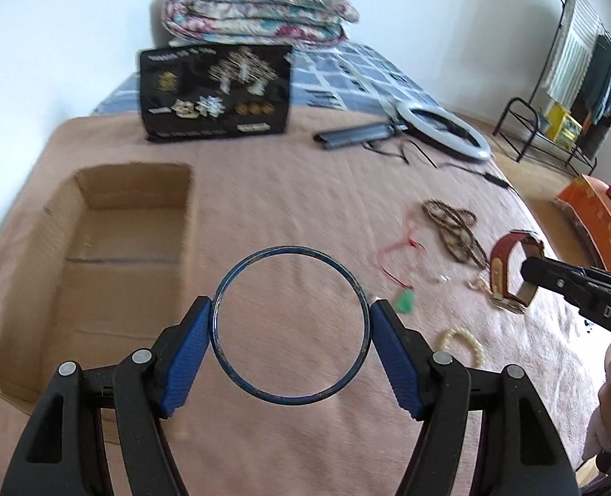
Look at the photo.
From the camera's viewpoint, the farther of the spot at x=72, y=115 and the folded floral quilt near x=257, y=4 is the folded floral quilt near x=257, y=4.
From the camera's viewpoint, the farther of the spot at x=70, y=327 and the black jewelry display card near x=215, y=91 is the black jewelry display card near x=215, y=91.
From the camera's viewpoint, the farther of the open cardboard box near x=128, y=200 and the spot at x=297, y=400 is the open cardboard box near x=128, y=200.
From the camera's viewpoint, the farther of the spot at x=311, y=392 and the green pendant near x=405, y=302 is the green pendant near x=405, y=302.
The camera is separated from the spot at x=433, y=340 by 25 cm.
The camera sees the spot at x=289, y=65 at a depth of 34 cm.
